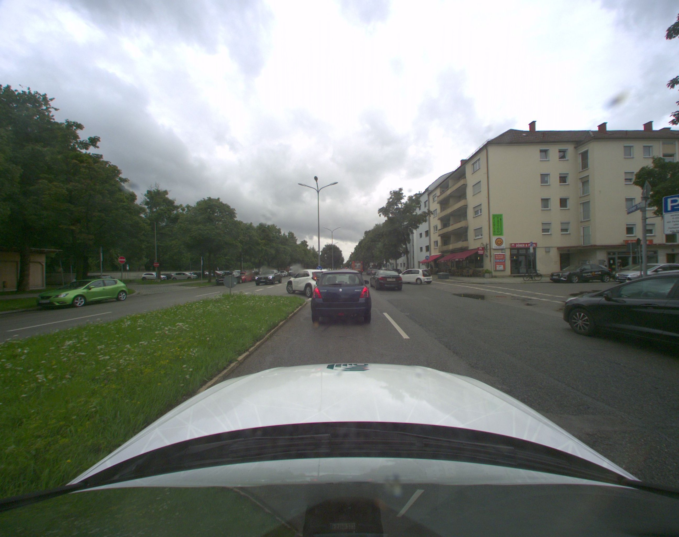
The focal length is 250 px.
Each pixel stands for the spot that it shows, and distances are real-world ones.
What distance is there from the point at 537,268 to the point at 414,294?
15.8m

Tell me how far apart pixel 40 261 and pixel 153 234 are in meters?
13.0

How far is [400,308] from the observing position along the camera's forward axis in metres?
9.62

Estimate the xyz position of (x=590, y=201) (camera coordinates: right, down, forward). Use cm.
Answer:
(2668, -696, 2753)

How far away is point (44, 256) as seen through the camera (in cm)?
2503

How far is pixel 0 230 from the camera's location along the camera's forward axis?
613 inches

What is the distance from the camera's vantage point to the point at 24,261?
23.5 metres

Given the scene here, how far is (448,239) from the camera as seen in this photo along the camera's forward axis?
42.6 metres

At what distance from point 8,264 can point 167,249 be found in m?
16.0

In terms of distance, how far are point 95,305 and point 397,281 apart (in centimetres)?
1747

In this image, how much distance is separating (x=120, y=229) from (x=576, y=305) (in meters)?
23.4

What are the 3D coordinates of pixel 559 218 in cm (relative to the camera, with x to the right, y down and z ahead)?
(2394, -532, 2827)

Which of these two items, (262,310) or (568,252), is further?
(568,252)

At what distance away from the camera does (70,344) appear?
15.0ft

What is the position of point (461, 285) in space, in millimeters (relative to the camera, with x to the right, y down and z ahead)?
(9633, 1468, 20855)

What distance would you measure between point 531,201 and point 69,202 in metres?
40.8

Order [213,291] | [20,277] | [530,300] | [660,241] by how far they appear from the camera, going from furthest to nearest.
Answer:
[660,241], [20,277], [213,291], [530,300]

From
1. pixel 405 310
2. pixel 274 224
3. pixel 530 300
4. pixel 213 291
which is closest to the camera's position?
pixel 405 310

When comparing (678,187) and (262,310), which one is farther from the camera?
(678,187)

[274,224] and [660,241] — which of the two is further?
[274,224]

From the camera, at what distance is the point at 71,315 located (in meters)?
10.3

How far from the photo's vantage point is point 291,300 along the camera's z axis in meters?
9.74

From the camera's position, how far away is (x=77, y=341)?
4.47 metres
